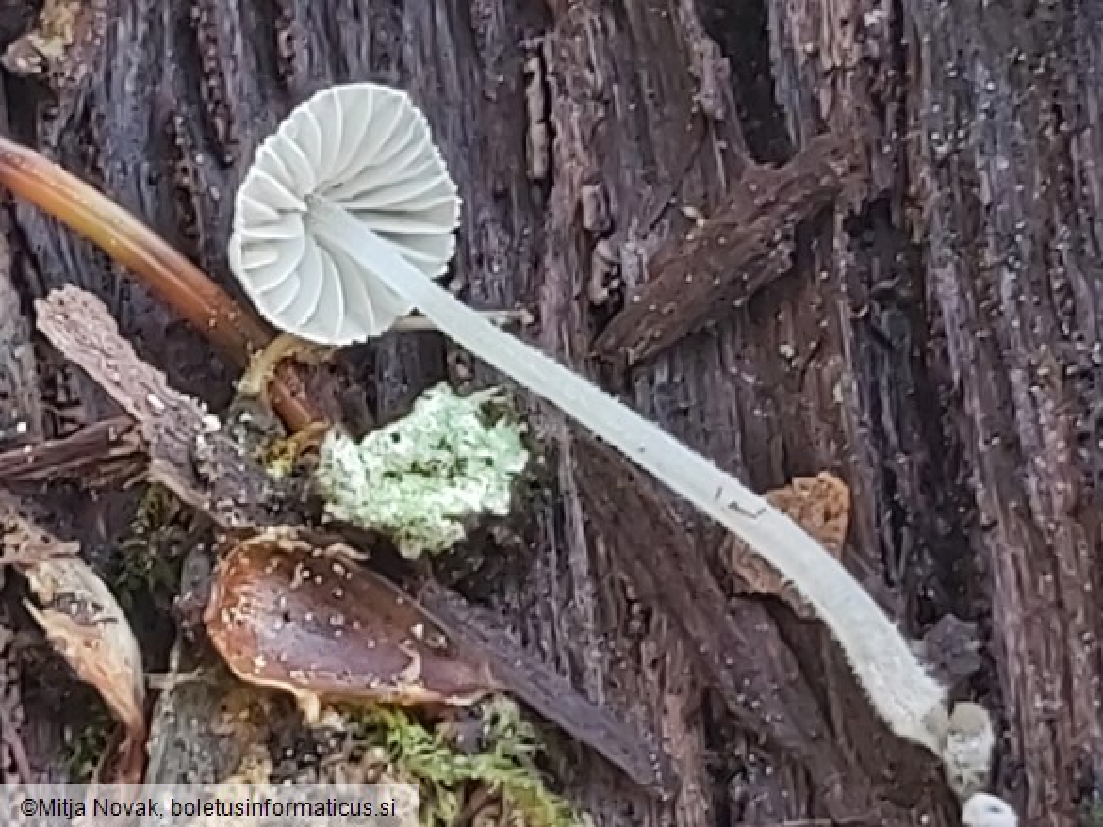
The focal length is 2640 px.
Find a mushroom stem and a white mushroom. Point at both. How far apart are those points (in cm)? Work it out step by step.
Mushroom stem: pixel (687, 481), depth ~ 8.7 cm
White mushroom: pixel (383, 259), depth ~ 8.8 cm
Offset across the image ~ 1.2 cm
Depth offset = 8.8 - 8.7 = 0.1 cm
Distance = sqrt(offset across the image**2 + depth offset**2) = sqrt(1.2**2 + 0.1**2) = 1.2 cm
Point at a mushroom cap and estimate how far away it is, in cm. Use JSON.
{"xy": [351, 179], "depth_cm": 8.8}
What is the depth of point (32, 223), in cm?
8.9
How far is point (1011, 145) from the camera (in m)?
0.088
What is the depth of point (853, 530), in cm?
8.7
